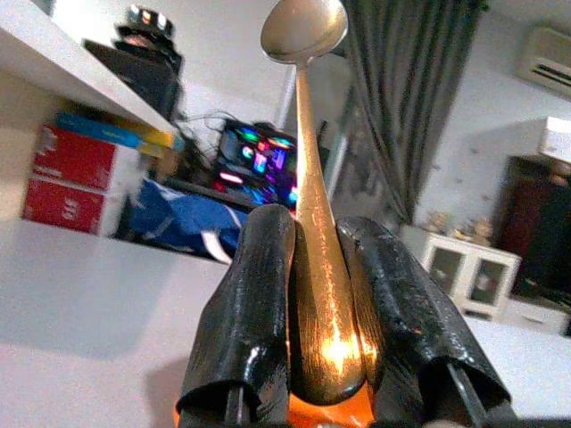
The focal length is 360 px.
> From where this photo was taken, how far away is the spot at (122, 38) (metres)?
about 1.036 m
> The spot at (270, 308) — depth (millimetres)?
about 61 mm
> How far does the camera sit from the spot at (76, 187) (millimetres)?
about 766 mm
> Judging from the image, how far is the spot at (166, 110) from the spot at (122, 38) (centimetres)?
about 24.3 cm
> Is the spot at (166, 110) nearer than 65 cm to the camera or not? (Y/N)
N
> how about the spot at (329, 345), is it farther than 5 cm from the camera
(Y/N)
Y
